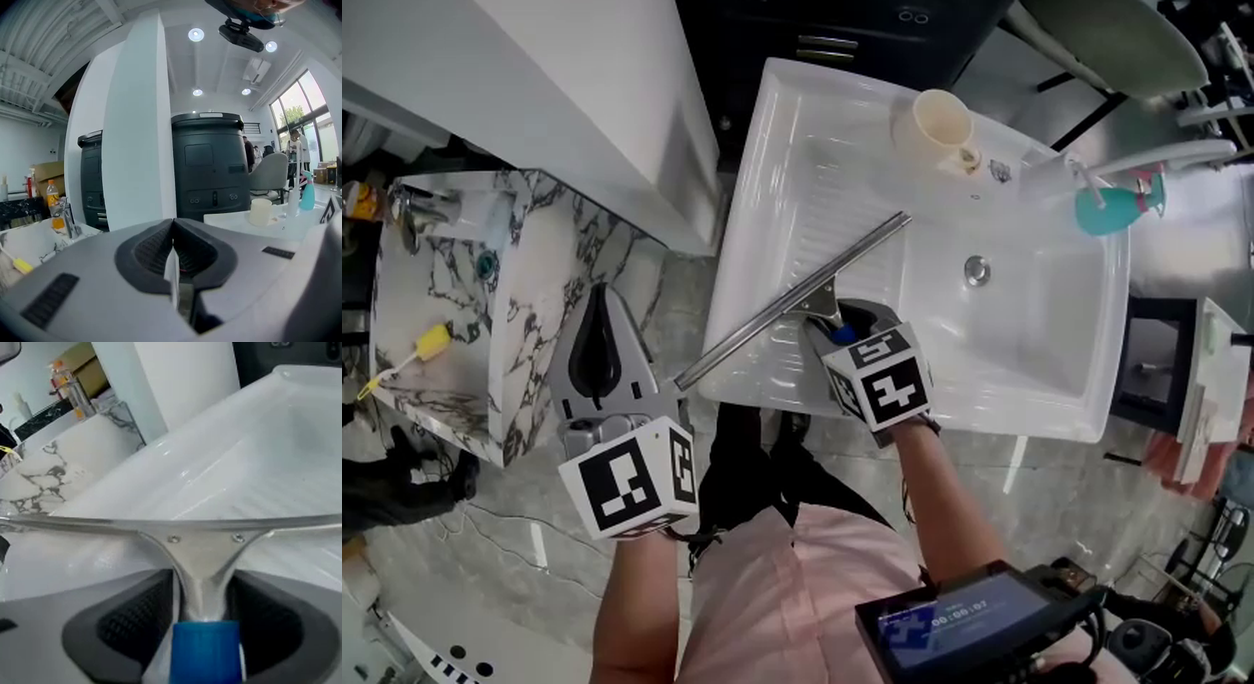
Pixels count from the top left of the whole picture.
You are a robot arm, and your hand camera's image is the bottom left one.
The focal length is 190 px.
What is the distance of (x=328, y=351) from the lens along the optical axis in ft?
0.64

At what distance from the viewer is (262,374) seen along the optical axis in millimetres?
344

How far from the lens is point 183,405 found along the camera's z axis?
0.32m

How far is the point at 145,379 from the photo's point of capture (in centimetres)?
27.1

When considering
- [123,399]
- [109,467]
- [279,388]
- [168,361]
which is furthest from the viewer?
[109,467]

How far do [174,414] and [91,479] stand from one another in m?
0.28

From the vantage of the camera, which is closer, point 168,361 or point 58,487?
point 168,361

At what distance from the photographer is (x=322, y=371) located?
172 millimetres

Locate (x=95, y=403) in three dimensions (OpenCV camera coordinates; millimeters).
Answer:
(-266, -356, 549)

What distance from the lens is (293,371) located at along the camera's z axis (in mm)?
209

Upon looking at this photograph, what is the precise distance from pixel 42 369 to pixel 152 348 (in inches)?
128.35

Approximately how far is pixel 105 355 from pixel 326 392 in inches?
17.31

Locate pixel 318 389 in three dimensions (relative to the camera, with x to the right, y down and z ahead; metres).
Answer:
(0.219, -0.181, 0.187)

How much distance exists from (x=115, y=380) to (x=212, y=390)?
22.9cm

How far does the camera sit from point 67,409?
107.3 cm

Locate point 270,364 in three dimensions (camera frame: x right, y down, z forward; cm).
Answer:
(22.7, -34.3, 30.9)

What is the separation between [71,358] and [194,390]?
1.45m

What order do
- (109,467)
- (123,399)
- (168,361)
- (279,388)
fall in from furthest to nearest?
(109,467) → (123,399) → (168,361) → (279,388)

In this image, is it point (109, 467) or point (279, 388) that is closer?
point (279, 388)

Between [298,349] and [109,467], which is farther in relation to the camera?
[109,467]

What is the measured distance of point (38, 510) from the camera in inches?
17.14

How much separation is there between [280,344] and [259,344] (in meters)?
0.06

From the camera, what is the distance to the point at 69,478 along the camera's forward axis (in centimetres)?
43.9
